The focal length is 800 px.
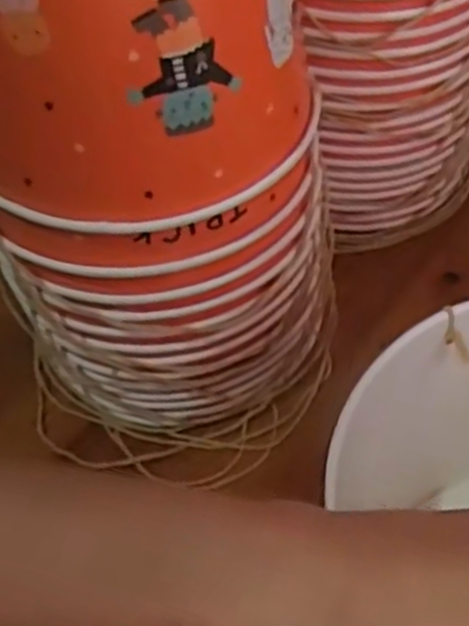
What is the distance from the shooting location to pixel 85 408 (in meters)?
0.461

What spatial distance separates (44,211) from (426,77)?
0.228 m

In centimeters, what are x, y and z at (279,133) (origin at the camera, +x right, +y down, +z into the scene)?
(2.0, -7.6, 34.0)

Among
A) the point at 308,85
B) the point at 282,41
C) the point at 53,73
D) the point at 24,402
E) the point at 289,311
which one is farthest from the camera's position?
the point at 24,402

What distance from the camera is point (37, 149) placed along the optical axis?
1.034 ft

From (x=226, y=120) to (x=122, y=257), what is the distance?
78 mm

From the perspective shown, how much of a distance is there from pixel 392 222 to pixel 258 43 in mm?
229

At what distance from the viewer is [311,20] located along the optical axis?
40.7 centimetres

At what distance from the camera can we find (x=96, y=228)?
34.1 cm

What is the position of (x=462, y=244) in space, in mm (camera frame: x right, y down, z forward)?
(147, -45, 502)

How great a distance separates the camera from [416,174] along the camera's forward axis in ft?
1.613

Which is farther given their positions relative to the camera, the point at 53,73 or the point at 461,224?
the point at 461,224

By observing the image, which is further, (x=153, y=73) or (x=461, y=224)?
(x=461, y=224)

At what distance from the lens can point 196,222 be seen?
1.119ft

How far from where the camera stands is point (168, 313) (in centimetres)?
38.1

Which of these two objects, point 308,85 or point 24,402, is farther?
point 24,402

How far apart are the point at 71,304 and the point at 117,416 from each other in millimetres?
100

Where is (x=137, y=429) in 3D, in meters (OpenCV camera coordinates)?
(-0.052, 0.064, 0.458)

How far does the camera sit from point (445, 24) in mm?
415

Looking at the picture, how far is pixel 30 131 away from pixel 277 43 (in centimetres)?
10.0

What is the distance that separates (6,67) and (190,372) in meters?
0.175

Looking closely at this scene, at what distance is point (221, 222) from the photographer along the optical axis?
1.141 feet

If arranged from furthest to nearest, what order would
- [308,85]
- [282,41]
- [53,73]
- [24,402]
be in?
1. [24,402]
2. [308,85]
3. [282,41]
4. [53,73]
